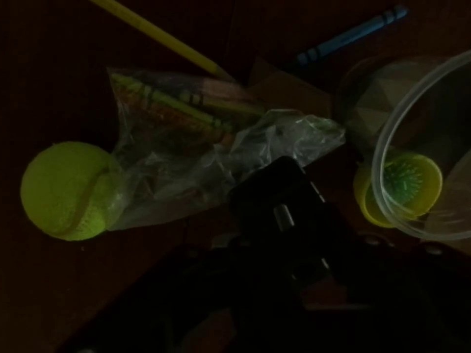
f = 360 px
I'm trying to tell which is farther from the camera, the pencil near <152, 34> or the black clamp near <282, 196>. The pencil.
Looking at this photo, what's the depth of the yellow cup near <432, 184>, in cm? Roughly 25.8 centimetres.
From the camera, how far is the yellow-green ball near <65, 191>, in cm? Roughly 20.9 centimetres.
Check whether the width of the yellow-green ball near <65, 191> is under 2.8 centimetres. No.
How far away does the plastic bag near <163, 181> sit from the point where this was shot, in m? Roughly 0.211 metres.
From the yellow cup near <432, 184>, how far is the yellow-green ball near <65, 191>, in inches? Roughly 9.7 inches.
